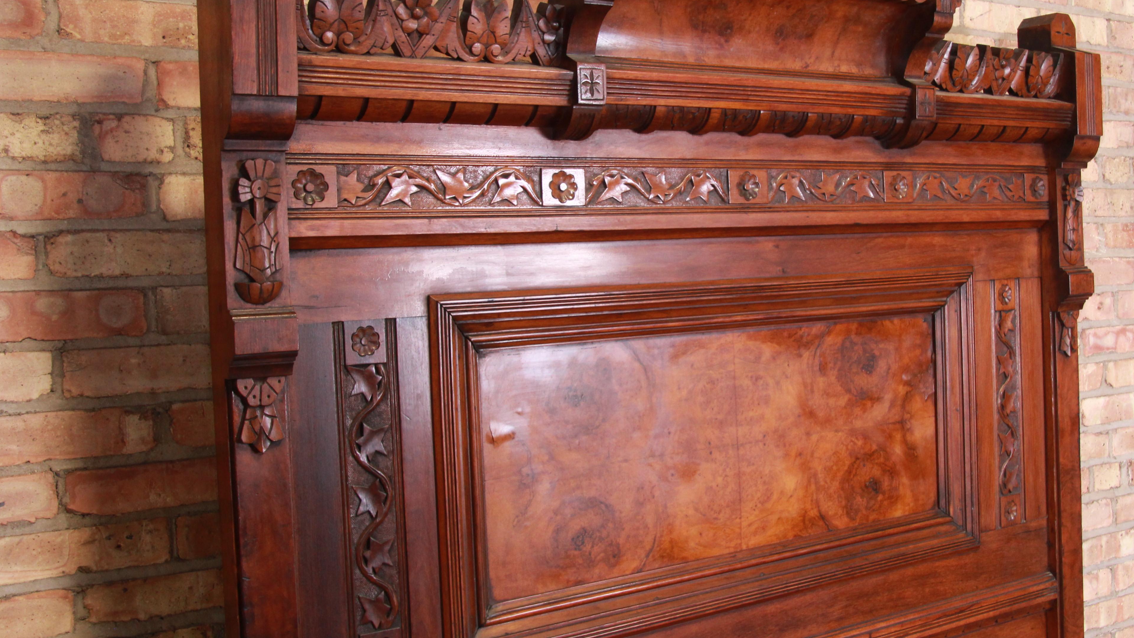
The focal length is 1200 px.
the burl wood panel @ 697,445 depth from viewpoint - 1.53 m.
